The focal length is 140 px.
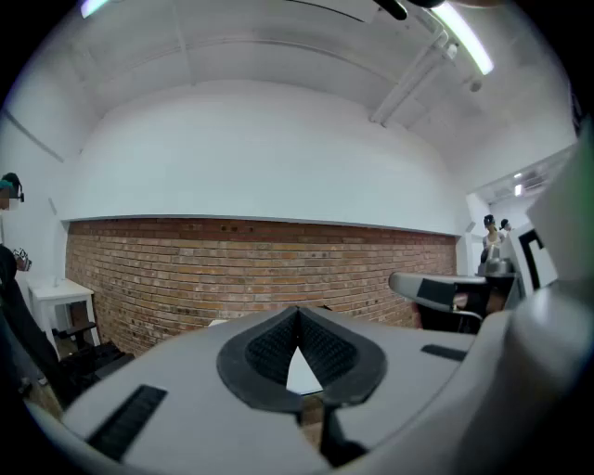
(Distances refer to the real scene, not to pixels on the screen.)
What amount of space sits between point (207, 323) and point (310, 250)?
0.906 m

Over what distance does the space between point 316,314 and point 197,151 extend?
1.249 metres

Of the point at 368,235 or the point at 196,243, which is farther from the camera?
the point at 368,235

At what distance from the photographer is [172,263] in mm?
795

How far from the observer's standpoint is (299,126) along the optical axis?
3.397ft

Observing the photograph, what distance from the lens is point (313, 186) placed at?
954 millimetres

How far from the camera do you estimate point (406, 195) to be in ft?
3.919

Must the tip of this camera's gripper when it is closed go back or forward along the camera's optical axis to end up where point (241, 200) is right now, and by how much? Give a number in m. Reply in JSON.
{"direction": "forward", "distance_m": 0.719}

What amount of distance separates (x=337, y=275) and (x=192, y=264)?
3.472 feet

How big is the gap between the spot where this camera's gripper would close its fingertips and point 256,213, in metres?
0.797

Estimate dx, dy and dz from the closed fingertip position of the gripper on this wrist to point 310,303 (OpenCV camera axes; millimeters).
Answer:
(88, 430, 844)

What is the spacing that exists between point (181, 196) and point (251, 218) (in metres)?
0.508

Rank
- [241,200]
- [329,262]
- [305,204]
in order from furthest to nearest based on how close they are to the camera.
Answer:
[329,262], [305,204], [241,200]

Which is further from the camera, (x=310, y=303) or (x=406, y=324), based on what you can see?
(x=406, y=324)

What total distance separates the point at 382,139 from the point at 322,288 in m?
1.752

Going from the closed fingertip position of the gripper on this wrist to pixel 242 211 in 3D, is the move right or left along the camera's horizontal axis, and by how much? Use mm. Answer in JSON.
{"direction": "left", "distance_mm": 343}

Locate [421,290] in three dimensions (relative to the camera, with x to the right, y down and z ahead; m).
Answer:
(0.115, 0.050, 0.099)

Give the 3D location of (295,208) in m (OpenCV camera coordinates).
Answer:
(-0.010, -0.188, 0.897)

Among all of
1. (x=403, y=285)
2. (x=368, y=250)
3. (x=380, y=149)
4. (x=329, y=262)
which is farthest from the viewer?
(x=380, y=149)

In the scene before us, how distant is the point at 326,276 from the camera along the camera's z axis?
1.014 meters

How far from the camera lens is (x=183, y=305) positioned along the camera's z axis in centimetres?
76.4

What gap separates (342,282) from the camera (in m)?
1.033

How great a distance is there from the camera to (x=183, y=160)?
2.557 ft

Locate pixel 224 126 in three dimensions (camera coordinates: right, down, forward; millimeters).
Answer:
(-594, -902, 888)

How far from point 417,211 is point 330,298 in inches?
49.71

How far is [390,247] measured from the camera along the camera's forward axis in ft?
3.937

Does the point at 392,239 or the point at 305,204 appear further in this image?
the point at 392,239
